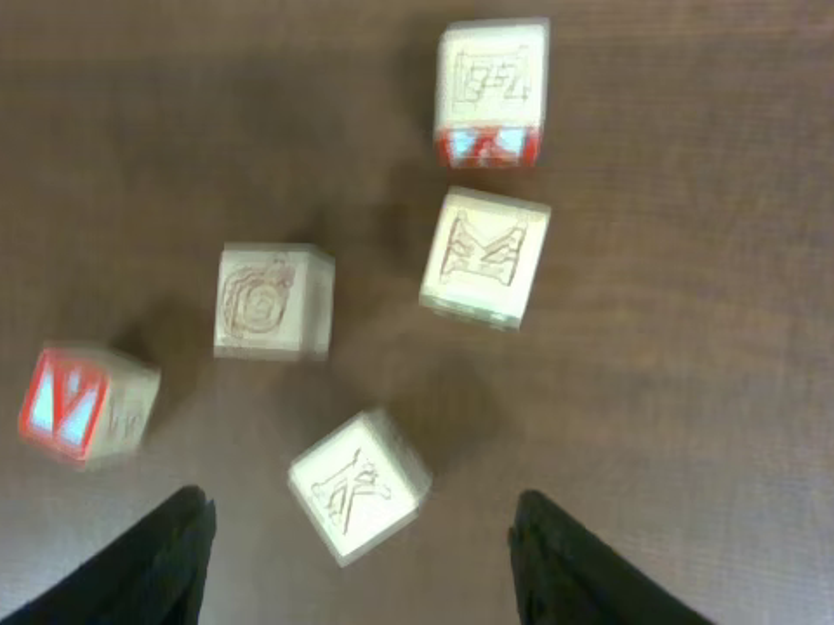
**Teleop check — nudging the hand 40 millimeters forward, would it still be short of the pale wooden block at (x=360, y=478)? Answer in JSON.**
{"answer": true}

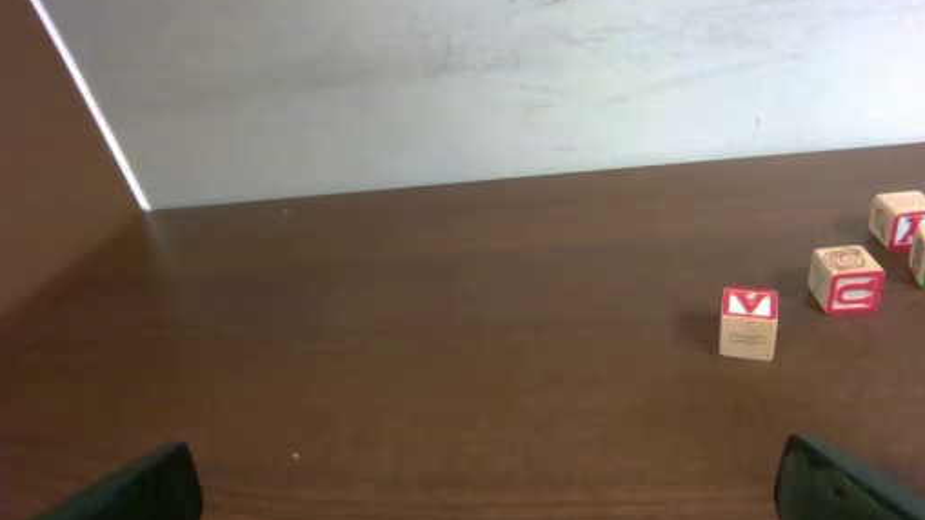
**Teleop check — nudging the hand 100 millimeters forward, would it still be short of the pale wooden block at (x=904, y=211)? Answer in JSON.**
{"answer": true}

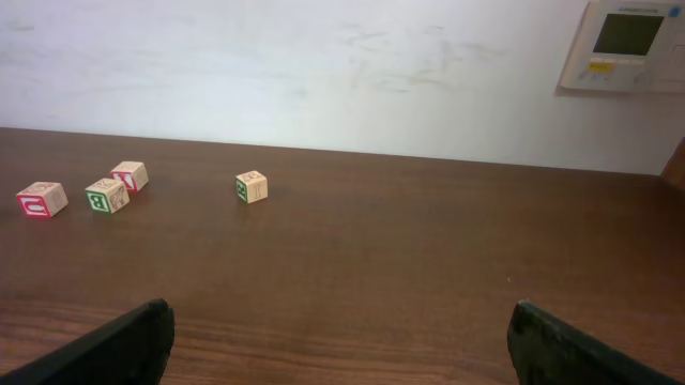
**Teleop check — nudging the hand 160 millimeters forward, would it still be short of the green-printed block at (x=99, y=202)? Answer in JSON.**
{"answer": true}

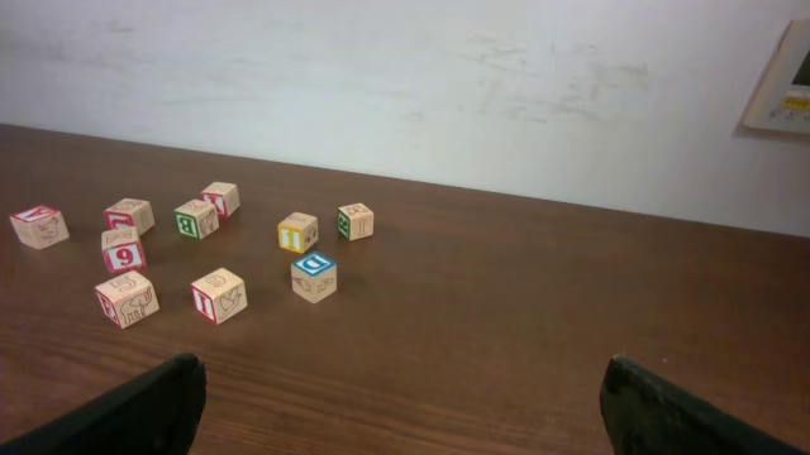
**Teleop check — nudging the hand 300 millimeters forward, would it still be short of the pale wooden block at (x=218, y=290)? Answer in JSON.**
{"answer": false}

